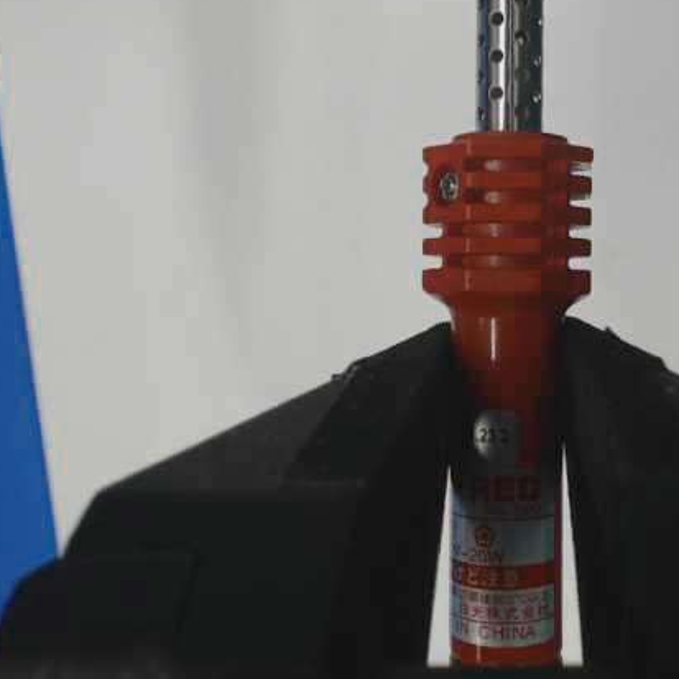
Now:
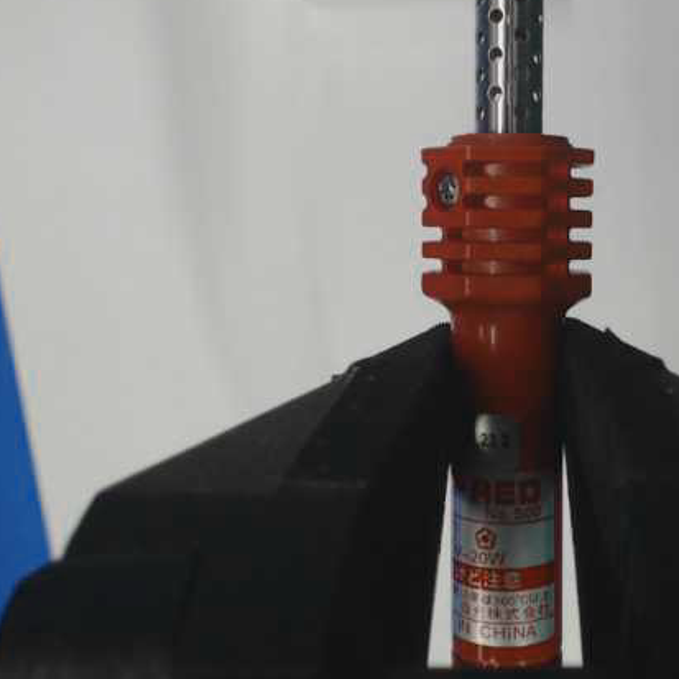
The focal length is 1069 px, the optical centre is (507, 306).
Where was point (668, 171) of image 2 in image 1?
out of view
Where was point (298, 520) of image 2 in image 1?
on the gripper
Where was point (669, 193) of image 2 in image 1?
out of view
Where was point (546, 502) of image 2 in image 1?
on the gripper
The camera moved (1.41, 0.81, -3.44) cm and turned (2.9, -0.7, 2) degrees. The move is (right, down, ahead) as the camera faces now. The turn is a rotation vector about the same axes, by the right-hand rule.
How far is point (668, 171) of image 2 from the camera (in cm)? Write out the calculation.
Same point in image 1: out of view, so can't triangulate
Estimated depth ≈ 30.9 cm
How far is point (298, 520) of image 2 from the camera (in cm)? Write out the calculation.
Same point in image 1: it moves with the camera, so can't triangulate
Estimated depth ≈ 7.7 cm
